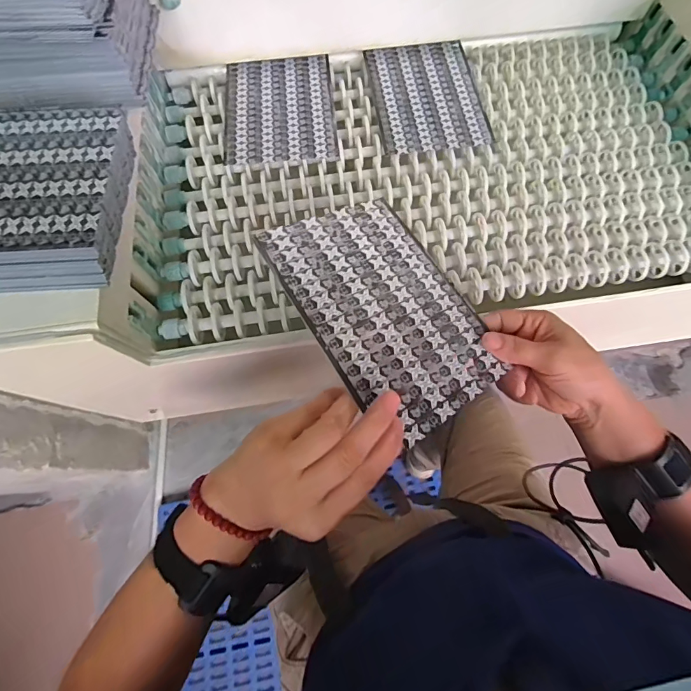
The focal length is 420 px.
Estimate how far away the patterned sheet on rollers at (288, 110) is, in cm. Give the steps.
Endpoints: (225, 110), (333, 110)
Real span ≈ 14.5 cm
Span in pixels = 333 - 225 = 108 px
Distance from the camera = focal length · real span / span in pixels = 420 · 14.5 / 108 = 56.4 cm
